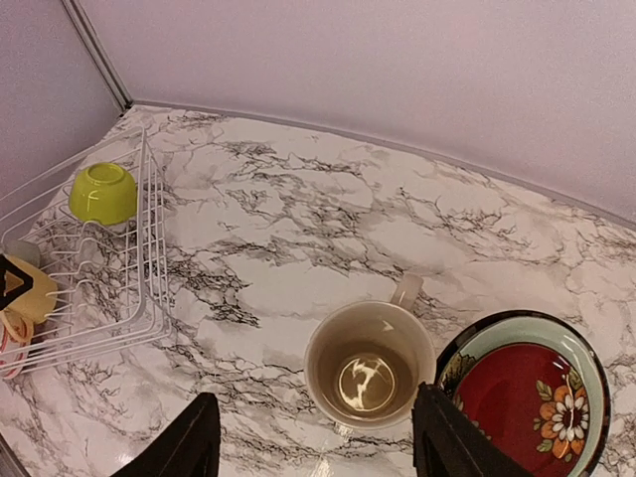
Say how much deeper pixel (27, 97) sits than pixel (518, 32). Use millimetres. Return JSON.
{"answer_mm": 214}
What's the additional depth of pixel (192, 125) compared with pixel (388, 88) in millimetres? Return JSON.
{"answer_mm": 160}
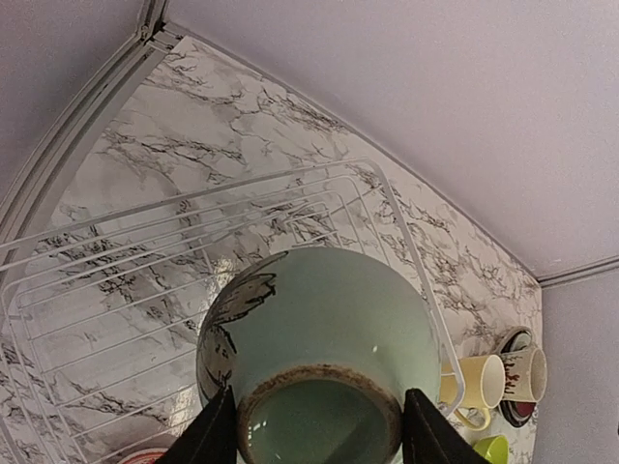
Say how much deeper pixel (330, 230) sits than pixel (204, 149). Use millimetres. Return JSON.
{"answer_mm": 70}
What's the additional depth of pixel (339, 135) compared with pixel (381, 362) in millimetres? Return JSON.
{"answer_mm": 407}
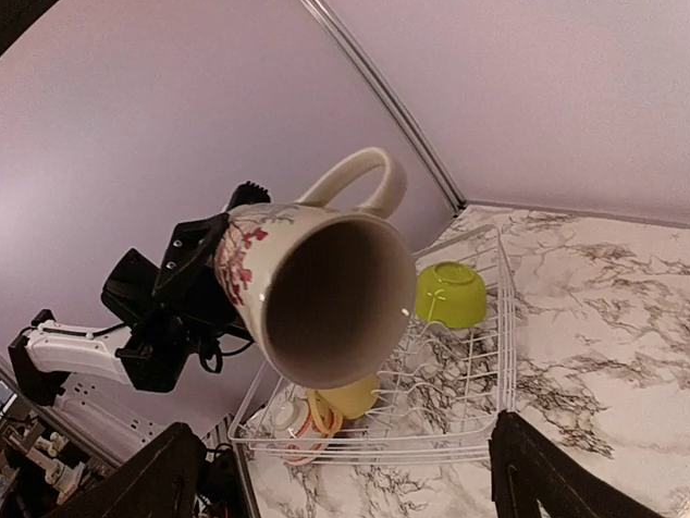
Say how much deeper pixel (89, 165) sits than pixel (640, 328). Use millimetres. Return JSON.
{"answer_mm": 254}
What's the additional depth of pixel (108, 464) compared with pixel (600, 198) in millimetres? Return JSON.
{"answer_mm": 155}
